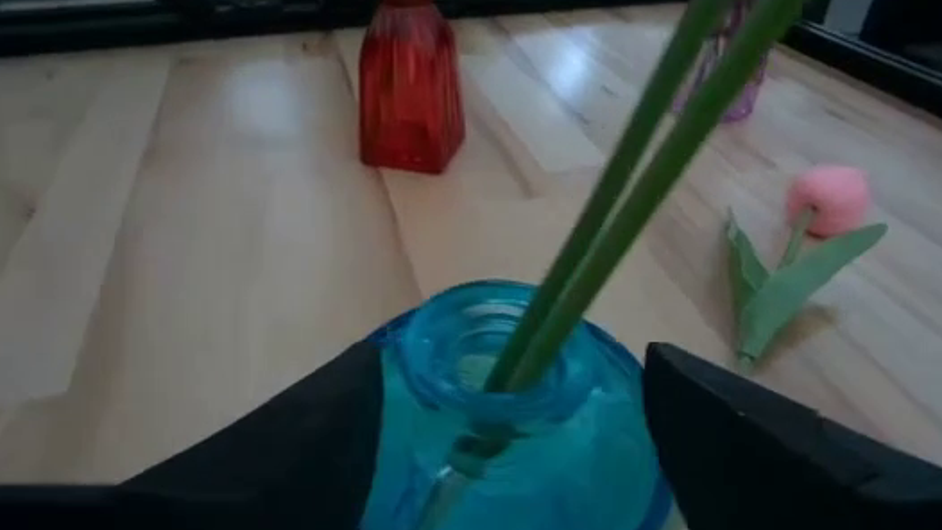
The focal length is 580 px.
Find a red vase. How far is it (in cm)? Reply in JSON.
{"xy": [412, 126], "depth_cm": 32.3}
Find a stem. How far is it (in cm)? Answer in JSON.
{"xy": [806, 215], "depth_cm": 28.3}
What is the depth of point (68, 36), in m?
0.490
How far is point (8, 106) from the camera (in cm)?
40.7
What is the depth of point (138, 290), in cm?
25.7
